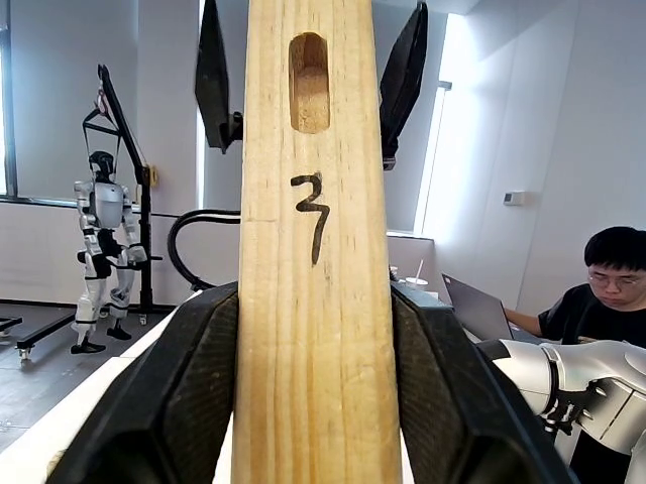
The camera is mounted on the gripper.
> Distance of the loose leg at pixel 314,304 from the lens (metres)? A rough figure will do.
0.08
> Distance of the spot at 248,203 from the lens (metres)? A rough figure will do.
0.09
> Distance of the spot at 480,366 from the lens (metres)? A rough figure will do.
0.06
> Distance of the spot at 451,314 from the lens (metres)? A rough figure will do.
0.07
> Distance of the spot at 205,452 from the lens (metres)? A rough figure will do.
0.07
